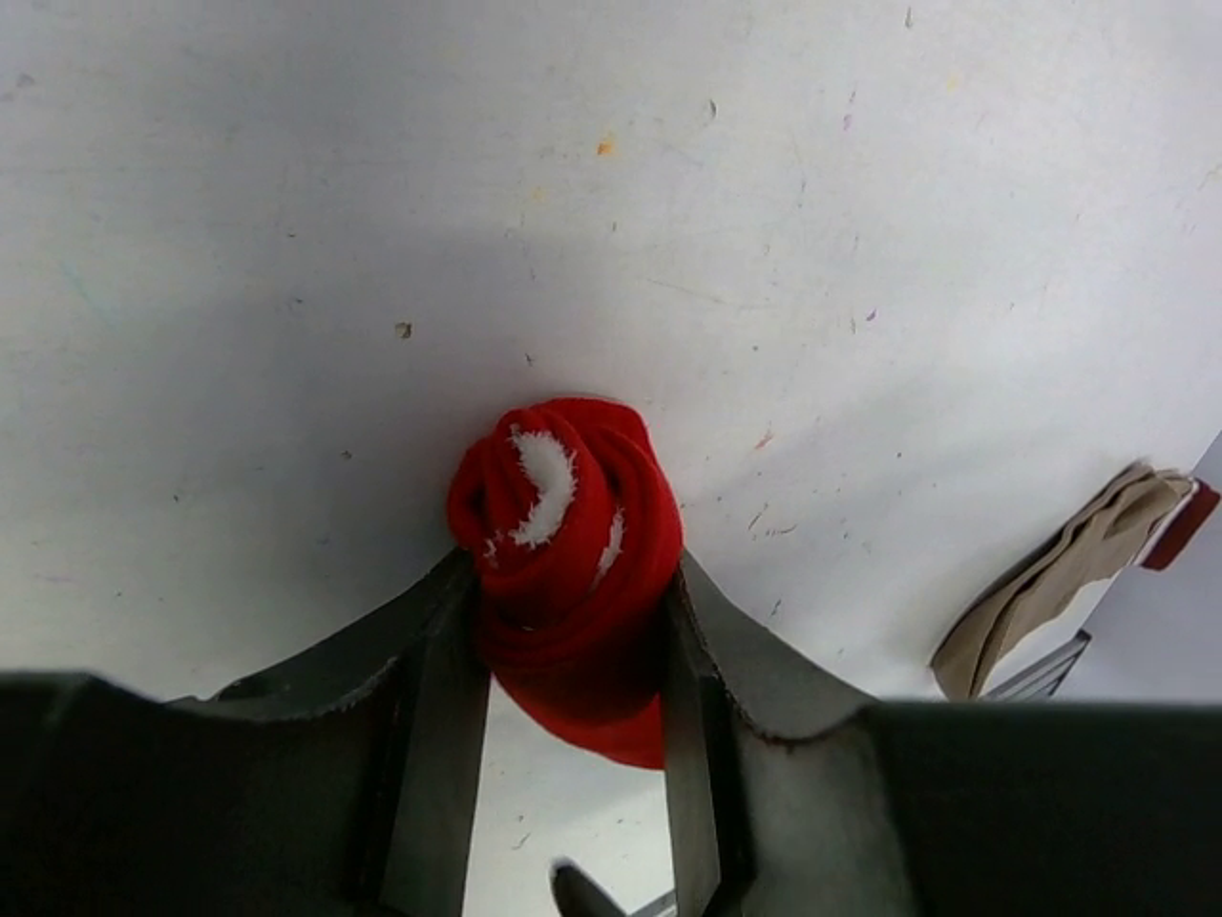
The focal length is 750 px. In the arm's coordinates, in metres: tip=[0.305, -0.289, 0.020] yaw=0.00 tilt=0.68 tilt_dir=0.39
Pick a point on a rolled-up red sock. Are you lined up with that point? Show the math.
Rolled-up red sock: at (562, 507)
Going straight down, the gripper lands at: (544, 517)
Offset right in the image ≈ -0.011 m (measured in the arm's xy plane; from this camera angle, the point appears right of the landing spot)
Offset up in the image ≈ 0.026 m
Image right, in the arm's axes = (cos(yaw), sin(yaw)) = (cos(0.00), sin(0.00)) = (1.000, 0.000)
Image up, in the arm's axes = (-sin(yaw), cos(yaw)) = (0.000, 1.000)
Move = offset right × image right + offset up × image up = -0.011 × (1.000, 0.000) + 0.026 × (0.000, 1.000) = (-0.011, 0.026) m
Goal = tip + move = (0.305, -0.289) + (-0.011, 0.026) = (0.294, -0.263) m
Length of the move = √((-0.011)² + 0.026²) = 0.028 m
Lined up (within 0.02 m)? 0.028 ≥ 0.02, so no
